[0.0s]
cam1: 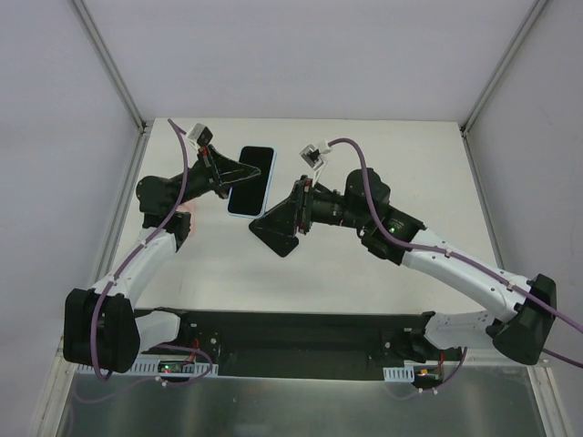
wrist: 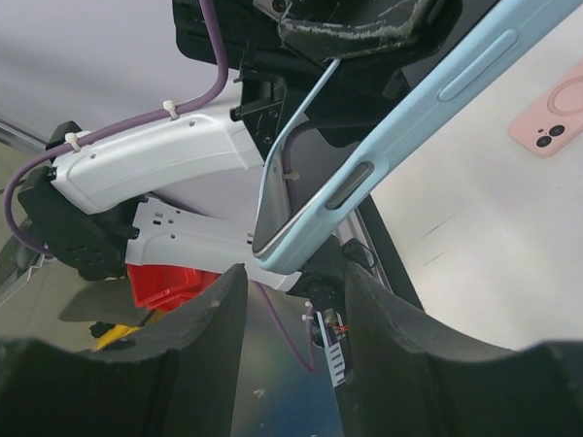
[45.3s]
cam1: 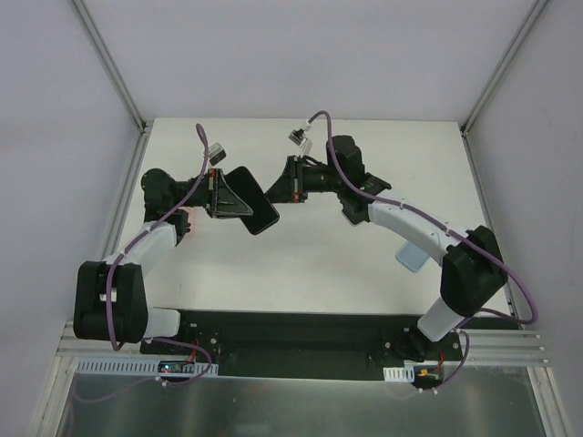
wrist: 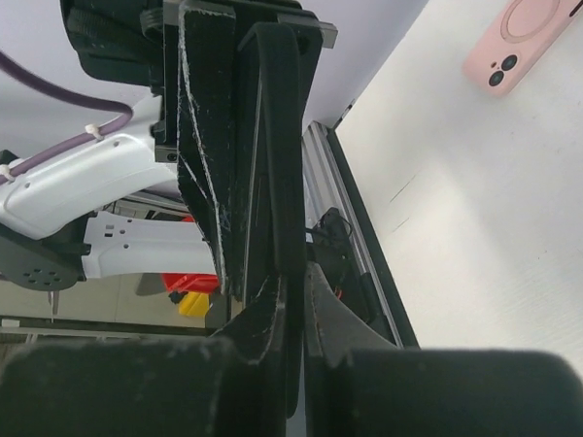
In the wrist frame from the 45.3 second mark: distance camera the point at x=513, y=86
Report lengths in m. 0.378 m.
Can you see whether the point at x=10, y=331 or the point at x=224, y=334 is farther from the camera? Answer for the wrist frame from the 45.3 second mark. The point at x=10, y=331.
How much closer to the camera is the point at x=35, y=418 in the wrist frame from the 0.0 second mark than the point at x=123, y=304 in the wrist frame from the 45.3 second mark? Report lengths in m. 2.545 m.
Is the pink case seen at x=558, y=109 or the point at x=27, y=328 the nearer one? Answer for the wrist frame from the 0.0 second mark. The pink case seen at x=558, y=109.
